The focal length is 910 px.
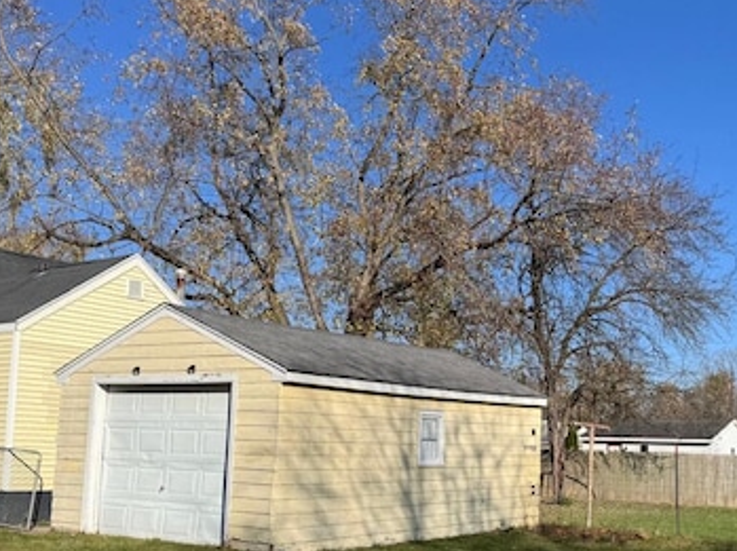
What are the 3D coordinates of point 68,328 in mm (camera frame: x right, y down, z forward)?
(-5315, 986, 17015)

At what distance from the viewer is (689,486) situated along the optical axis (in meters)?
27.5

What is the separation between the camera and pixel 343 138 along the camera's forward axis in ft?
78.3

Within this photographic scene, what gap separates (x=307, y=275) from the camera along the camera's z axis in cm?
2449

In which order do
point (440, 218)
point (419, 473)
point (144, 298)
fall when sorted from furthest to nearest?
point (440, 218) > point (144, 298) > point (419, 473)

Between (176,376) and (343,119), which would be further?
(343,119)

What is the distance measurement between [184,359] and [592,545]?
6.83 meters

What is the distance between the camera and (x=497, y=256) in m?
24.2

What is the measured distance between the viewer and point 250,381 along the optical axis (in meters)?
12.0

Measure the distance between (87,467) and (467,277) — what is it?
1213 centimetres

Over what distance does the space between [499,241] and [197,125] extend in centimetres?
818

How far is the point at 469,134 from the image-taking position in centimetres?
2315

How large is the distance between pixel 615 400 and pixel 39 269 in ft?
56.8

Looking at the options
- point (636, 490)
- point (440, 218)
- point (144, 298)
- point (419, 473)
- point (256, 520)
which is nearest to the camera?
point (256, 520)

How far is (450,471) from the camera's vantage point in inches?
573

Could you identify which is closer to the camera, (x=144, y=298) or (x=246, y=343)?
(x=246, y=343)

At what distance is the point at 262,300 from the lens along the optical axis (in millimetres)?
25353

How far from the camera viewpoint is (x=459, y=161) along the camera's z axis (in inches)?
922

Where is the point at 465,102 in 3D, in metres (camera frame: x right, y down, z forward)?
(2.51, -4.37, 23.42)

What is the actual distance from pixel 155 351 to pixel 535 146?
12.4 meters

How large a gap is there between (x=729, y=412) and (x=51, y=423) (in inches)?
2396

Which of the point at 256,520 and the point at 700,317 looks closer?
the point at 256,520

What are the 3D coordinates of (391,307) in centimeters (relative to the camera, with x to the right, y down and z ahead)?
(65, 87, 2465)
